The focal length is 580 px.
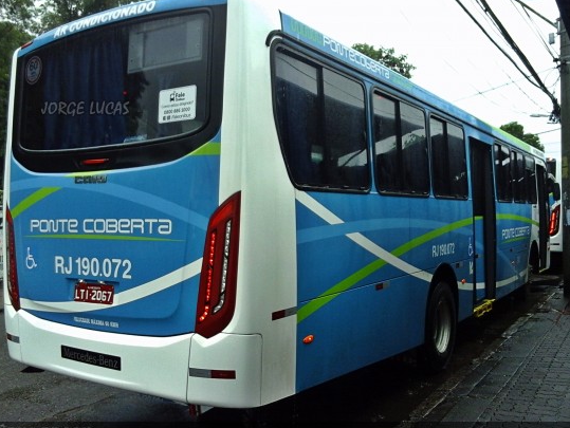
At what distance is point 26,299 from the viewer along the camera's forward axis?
13.7ft

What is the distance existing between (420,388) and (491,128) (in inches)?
172

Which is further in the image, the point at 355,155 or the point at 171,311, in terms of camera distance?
the point at 355,155

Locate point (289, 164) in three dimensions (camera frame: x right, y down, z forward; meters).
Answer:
(0.03, -0.32, 3.66)

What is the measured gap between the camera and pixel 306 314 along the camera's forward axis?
12.2ft

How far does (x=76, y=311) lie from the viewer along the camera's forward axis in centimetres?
387

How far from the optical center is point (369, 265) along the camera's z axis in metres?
4.55

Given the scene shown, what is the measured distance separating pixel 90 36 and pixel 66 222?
52.1 inches

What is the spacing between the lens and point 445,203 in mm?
6287

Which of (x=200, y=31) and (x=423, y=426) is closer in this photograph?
(x=200, y=31)

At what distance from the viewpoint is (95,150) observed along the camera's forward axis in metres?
3.89

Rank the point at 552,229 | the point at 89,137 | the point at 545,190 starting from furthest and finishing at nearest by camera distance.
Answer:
the point at 552,229
the point at 545,190
the point at 89,137

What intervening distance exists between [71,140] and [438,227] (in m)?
3.74

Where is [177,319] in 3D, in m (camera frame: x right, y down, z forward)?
(-0.64, 0.63, 3.44)

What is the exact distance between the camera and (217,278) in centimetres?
332

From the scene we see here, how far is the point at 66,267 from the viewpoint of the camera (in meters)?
3.94

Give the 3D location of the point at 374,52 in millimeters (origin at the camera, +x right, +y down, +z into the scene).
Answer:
(4405, -7937, 28275)

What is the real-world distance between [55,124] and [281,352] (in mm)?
2346

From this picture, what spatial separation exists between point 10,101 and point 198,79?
1.97m

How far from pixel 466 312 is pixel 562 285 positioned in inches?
298

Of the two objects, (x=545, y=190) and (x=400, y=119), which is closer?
(x=400, y=119)

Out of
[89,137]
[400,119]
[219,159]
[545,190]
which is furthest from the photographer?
[545,190]

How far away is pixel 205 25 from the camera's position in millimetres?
3522
